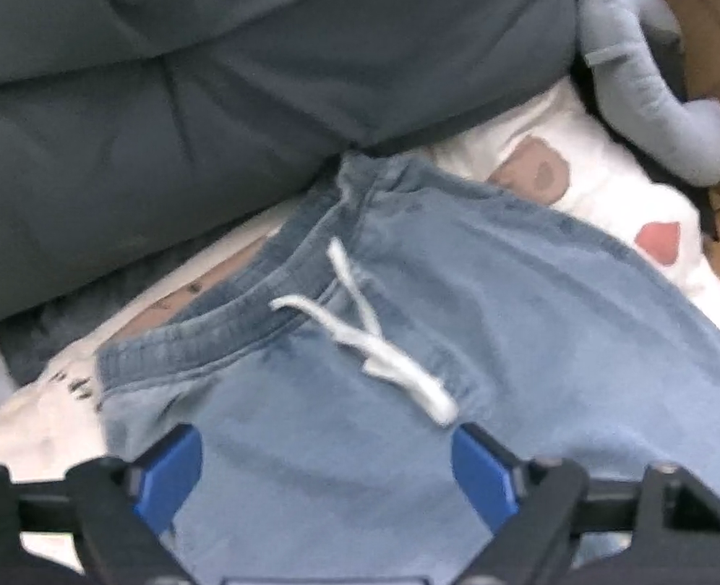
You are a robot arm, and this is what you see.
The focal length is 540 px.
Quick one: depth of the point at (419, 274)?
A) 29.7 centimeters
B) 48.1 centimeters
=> B)
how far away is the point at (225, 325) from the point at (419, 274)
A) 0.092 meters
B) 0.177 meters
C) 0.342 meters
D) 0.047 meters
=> B)
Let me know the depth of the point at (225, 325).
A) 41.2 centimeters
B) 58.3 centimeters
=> A)
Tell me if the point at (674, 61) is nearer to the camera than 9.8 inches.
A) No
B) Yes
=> A)
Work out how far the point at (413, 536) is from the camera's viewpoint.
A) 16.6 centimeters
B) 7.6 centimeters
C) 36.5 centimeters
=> C)
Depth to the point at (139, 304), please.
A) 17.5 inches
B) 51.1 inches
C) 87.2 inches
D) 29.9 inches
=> A)
